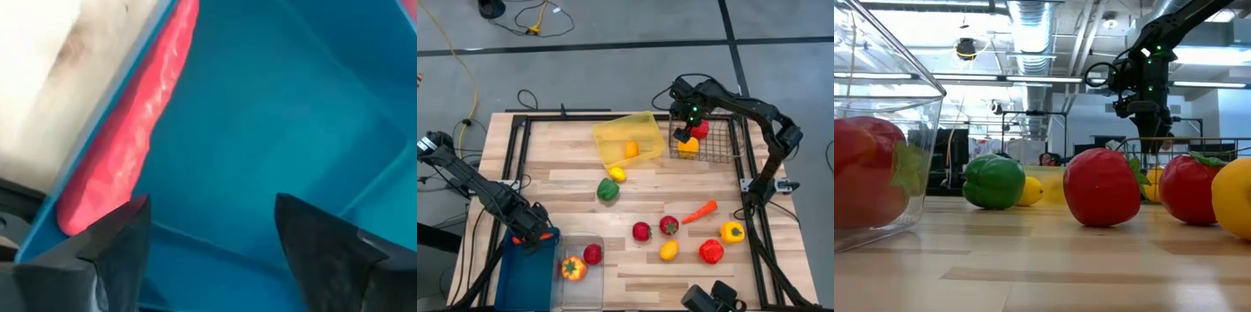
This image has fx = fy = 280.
Centering the tool tip on the carrot at (134, 130) calls for a sideways translation of 3.7 centimetres left.
The forward distance from the fingertips along the gripper's pointing direction to the blue bin at (272, 130) is 10.3 centimetres.
In the photo, the blue bin at (272, 130) is found to the right of the gripper.
